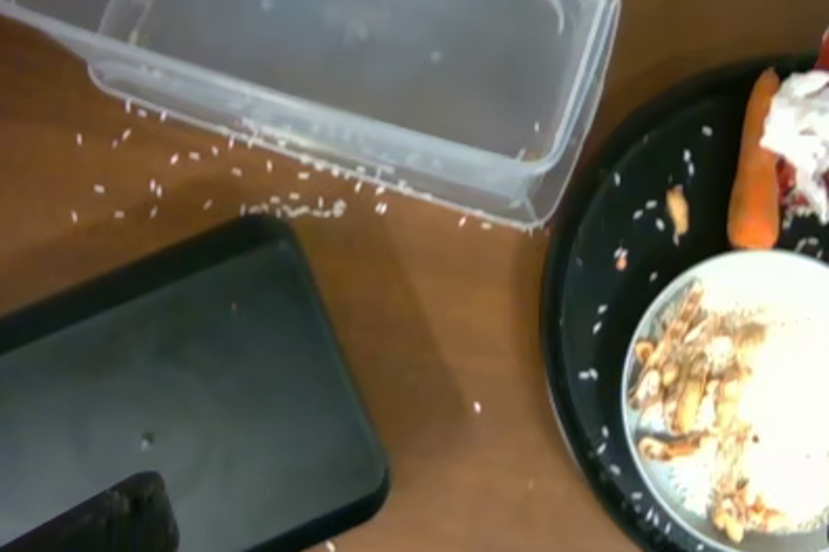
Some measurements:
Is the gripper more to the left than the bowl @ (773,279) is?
yes
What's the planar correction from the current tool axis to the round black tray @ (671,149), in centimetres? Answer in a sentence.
The sideways and vertical offset from the gripper's axis to the round black tray @ (671,149) is 10.8 cm to the right and 5.7 cm down.
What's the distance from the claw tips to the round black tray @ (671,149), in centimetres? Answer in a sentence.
The round black tray is located 39.3 cm from the end effector's fingertips.
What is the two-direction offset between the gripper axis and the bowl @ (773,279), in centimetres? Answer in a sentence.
The alignment correction needed for the bowl @ (773,279) in the gripper's own frame is 16.8 cm to the right and 12.4 cm down.
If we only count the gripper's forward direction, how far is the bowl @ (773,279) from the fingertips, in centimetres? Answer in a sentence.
The along-axis distance from the fingertips to the bowl @ (773,279) works out to 31.3 cm.
